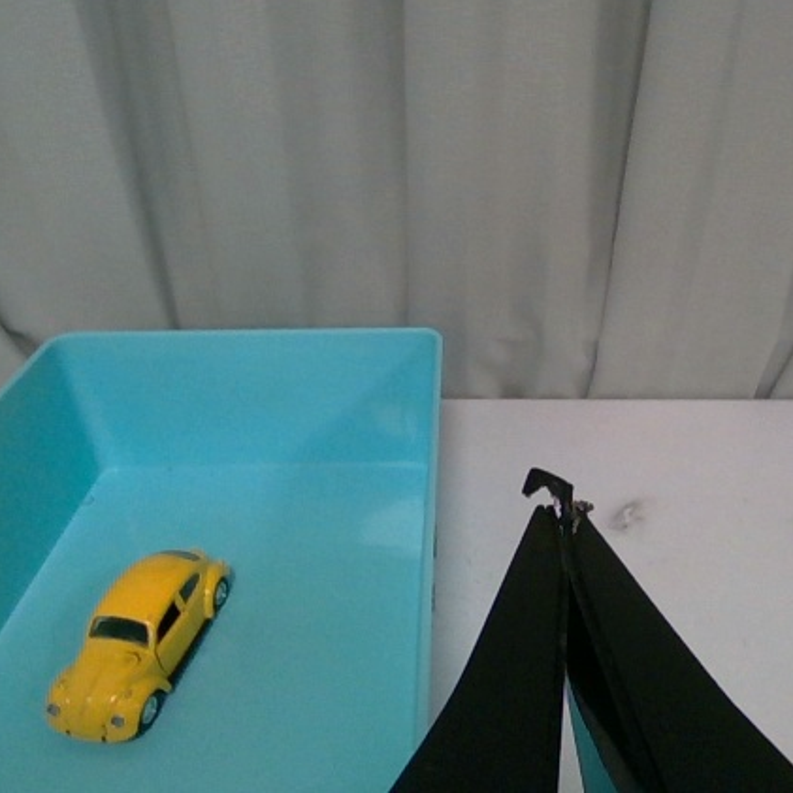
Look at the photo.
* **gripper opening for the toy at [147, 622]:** 4.5 cm
